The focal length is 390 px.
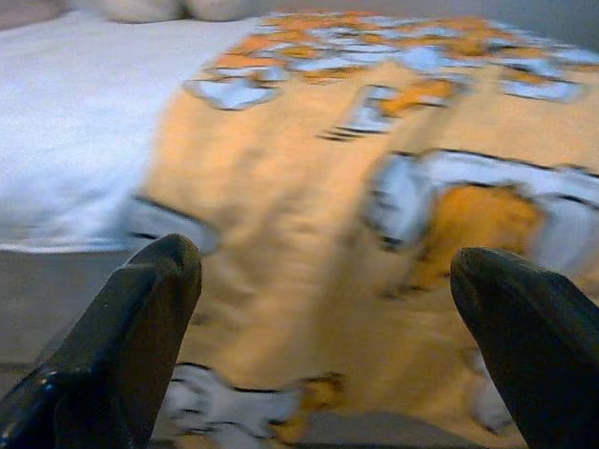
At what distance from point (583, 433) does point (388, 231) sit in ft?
1.225

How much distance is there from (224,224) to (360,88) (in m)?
0.330

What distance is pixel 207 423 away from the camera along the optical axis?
508mm

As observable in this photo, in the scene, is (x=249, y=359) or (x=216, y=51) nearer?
(x=249, y=359)

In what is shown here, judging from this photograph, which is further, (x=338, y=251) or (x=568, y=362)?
(x=338, y=251)

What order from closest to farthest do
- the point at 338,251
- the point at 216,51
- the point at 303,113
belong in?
the point at 338,251 < the point at 303,113 < the point at 216,51

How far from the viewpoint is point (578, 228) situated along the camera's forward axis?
430mm

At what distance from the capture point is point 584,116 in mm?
527

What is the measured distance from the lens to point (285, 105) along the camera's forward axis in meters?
0.554

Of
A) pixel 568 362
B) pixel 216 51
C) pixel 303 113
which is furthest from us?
pixel 216 51

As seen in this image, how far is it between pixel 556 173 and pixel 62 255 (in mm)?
571

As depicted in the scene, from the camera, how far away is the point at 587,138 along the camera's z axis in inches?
18.97

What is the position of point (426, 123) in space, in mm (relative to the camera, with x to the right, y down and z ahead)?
(160, -128, 488)

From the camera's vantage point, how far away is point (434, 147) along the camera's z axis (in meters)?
0.470

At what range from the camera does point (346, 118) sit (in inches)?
20.23

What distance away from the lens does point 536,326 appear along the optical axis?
0.236ft

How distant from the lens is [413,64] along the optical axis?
72.2cm

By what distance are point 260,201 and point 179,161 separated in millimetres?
116

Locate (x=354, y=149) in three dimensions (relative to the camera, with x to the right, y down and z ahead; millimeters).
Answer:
(64, -89, 457)

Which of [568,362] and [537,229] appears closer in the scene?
[568,362]

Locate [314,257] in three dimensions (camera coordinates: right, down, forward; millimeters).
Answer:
(16, 36, 424)

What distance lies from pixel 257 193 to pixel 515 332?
1.208 ft

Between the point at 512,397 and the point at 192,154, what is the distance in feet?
1.440
